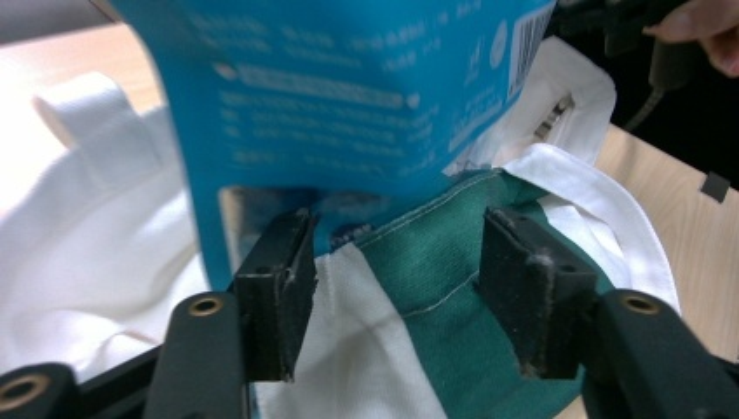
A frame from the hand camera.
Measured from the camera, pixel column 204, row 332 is 6 centimetres away.
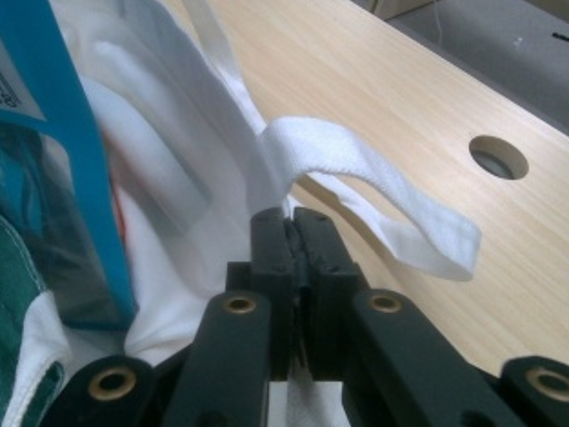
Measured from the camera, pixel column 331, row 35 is 40 centimetres away.
